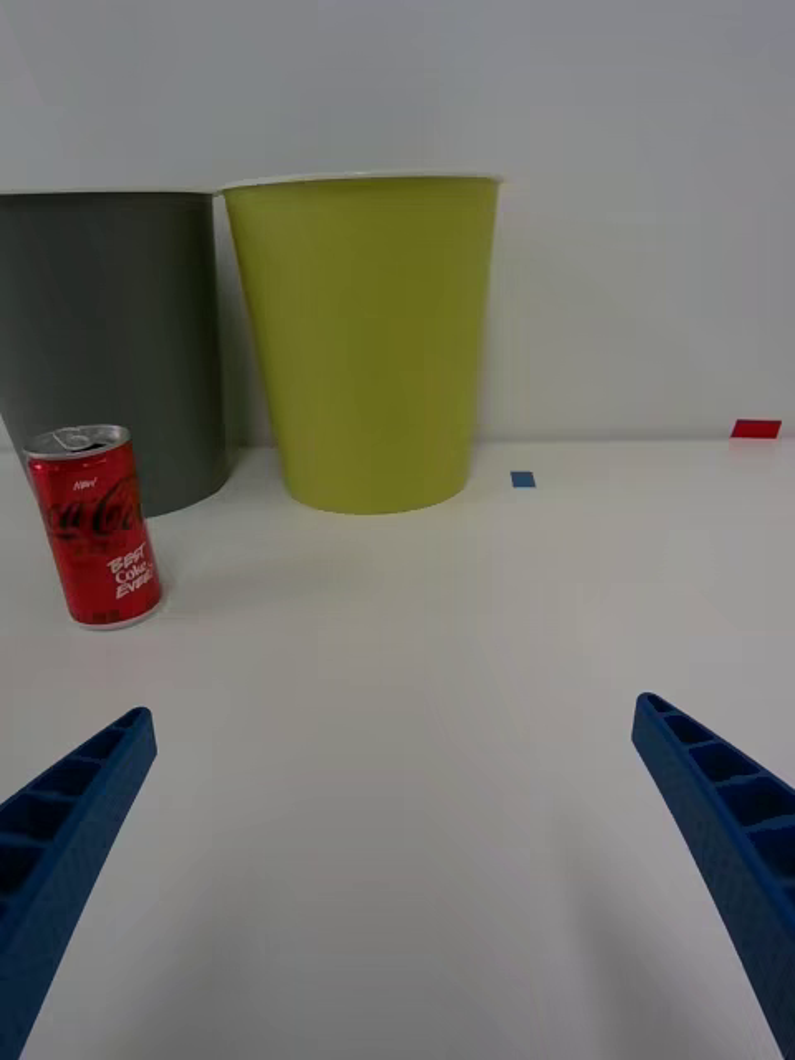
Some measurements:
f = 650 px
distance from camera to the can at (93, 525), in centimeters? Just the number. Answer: 33.4
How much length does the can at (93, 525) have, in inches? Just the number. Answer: 4.4
